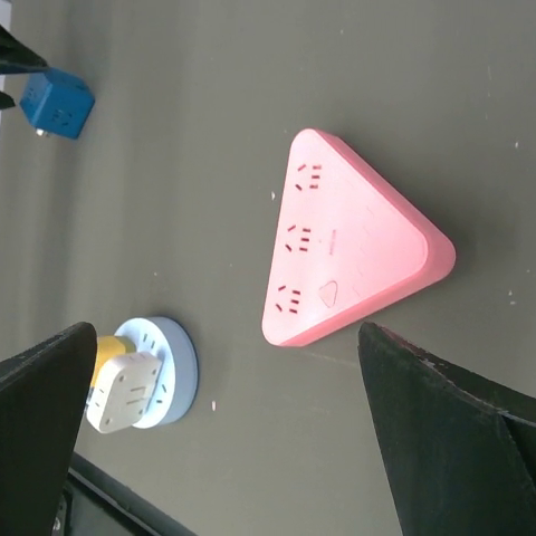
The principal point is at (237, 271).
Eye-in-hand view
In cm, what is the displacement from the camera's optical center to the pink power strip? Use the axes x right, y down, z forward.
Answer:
[6.9, -1.2, 25.7]
